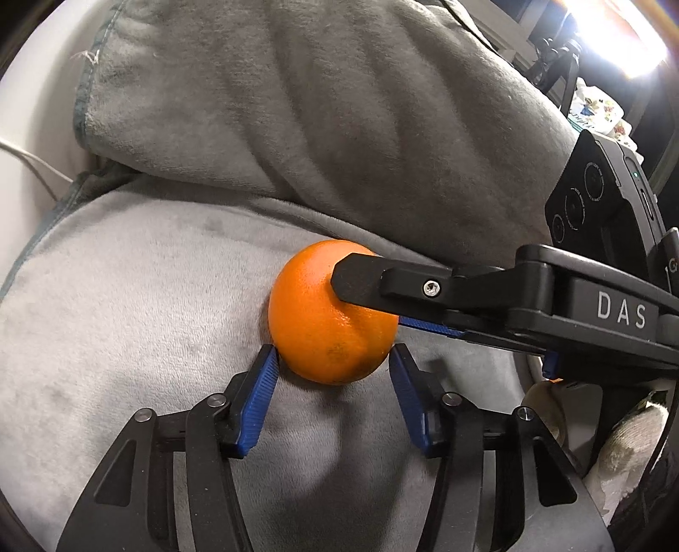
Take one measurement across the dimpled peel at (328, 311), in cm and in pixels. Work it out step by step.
Physical size ≈ 6.4 cm
Endpoints: (305, 248), (354, 382)
Size in pixels = √((354 - 305)² + (382 - 248)²) = 143 px
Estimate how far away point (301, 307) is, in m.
0.100
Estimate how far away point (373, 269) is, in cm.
8.0
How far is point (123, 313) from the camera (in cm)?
10.4
